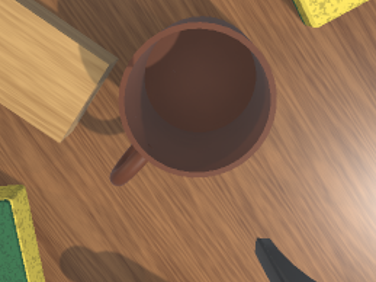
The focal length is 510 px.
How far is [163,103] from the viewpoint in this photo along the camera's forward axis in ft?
1.14

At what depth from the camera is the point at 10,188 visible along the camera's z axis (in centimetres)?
36.4

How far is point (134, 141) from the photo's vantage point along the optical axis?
0.27 metres

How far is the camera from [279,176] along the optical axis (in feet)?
1.19

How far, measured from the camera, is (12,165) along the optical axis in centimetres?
36.8
